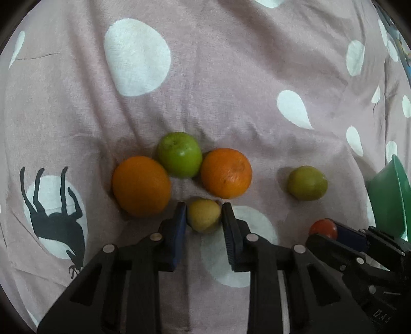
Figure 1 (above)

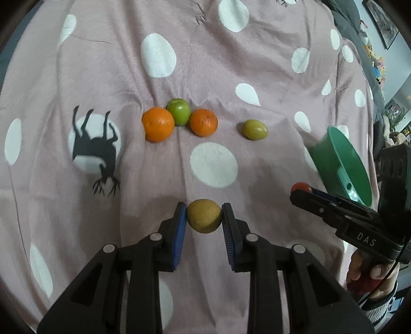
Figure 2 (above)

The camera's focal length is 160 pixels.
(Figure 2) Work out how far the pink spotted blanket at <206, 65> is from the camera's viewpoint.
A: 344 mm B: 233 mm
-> B: 233 mm
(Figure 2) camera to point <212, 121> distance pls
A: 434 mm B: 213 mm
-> B: 213 mm
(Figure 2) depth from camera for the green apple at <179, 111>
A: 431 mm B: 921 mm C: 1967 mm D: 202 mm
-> D: 202 mm
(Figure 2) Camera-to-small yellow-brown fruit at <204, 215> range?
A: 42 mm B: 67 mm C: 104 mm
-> C: 104 mm
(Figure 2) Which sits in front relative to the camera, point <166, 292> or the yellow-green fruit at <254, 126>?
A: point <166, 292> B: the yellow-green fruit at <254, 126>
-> A: point <166, 292>
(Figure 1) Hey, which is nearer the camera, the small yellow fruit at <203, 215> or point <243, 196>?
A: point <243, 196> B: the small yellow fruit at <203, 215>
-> B: the small yellow fruit at <203, 215>
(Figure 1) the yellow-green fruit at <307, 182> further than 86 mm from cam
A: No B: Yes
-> B: Yes
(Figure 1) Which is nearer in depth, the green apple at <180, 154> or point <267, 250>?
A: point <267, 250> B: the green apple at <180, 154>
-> A: point <267, 250>
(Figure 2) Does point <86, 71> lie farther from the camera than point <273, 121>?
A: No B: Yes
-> A: No
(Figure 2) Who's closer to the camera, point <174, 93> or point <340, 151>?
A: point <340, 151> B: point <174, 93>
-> B: point <174, 93>
